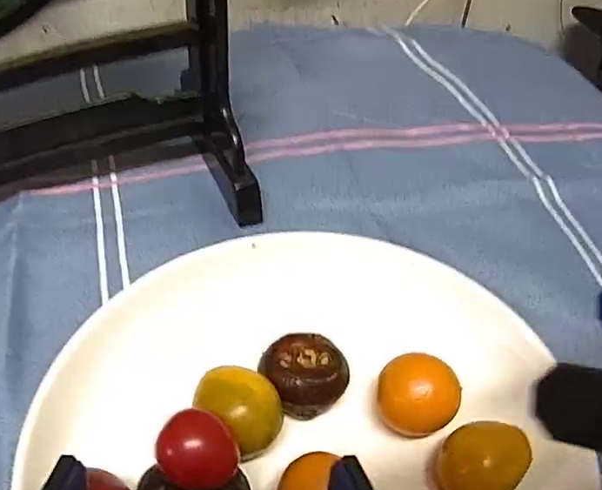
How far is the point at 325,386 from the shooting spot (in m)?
0.23

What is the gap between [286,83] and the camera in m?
0.45

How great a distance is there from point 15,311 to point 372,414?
0.20m

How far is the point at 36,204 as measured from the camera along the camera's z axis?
0.34 metres

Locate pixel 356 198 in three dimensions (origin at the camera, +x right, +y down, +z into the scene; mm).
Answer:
(37, -31, 356)

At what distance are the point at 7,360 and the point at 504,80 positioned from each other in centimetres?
48.3

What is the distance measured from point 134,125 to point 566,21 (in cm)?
122.8

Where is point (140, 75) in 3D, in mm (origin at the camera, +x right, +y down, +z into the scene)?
(-141, -161, 462)

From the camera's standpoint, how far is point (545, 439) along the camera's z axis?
0.742 feet

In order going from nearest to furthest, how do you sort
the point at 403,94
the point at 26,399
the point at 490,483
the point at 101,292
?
the point at 490,483 → the point at 26,399 → the point at 101,292 → the point at 403,94

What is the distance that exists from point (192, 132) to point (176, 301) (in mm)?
150

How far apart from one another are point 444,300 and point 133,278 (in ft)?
0.58

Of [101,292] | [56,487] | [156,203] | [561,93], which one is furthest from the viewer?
[561,93]

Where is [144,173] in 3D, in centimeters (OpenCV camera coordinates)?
(-11.0, -5.3, 37.2)

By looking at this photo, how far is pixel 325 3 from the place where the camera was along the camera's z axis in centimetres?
99.7

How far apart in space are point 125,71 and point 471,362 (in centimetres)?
38.9

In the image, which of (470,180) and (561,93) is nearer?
(470,180)

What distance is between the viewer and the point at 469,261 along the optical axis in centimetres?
32.3

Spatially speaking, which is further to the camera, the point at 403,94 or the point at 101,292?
the point at 403,94

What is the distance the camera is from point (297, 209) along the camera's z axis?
13.81 inches

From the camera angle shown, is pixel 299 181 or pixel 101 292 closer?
pixel 101 292

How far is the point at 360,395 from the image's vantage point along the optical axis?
250mm

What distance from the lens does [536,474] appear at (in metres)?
0.22
